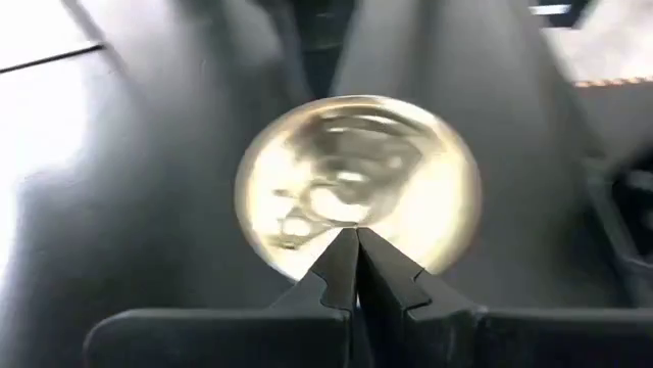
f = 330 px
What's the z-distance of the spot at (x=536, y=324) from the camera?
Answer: Around 3 cm
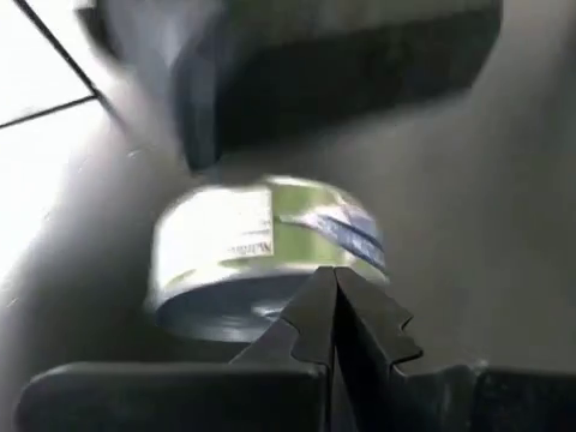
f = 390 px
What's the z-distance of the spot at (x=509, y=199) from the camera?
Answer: Around 19 cm
